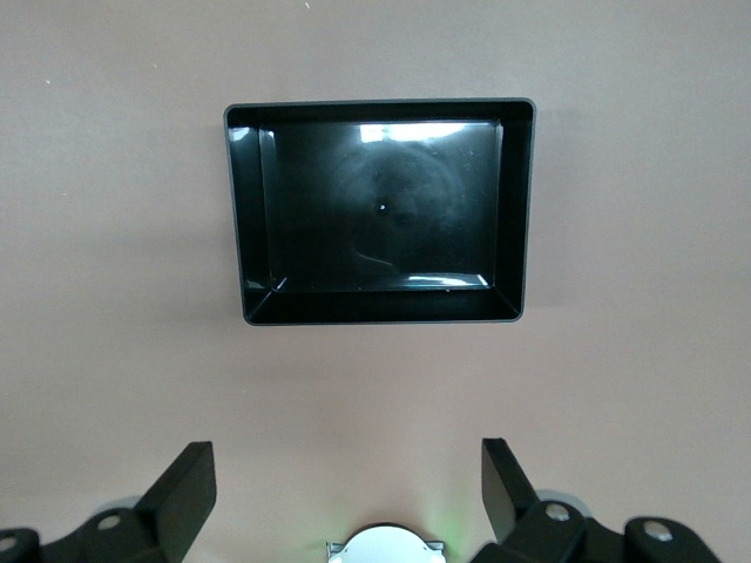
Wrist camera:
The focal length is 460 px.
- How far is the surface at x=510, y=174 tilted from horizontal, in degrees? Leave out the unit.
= 84
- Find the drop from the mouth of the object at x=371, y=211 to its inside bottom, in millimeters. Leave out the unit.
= 92
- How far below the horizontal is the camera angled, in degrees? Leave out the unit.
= 75
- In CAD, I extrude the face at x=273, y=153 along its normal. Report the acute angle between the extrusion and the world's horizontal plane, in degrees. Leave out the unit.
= 89
